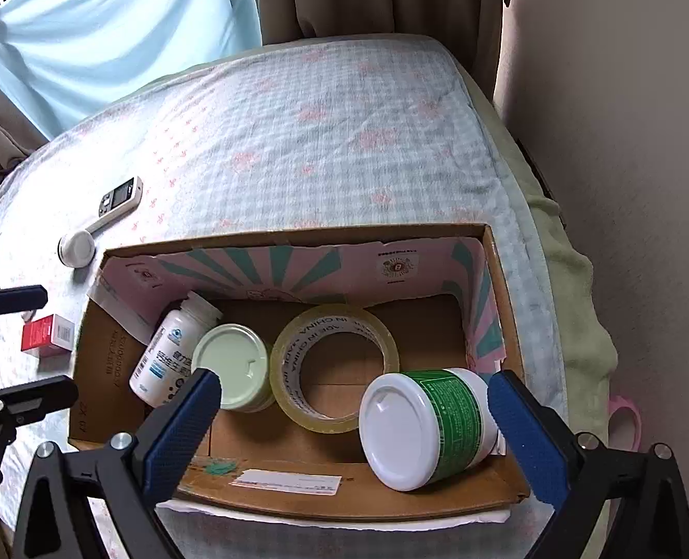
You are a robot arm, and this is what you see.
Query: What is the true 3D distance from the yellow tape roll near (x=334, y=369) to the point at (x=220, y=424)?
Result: 112 mm.
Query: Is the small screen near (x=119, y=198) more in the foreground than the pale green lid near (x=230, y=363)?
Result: Nope.
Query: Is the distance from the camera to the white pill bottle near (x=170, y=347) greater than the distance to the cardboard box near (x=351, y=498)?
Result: Yep.
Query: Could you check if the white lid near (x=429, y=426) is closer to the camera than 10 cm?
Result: Nope.
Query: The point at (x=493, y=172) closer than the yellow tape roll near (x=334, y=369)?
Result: Nope.
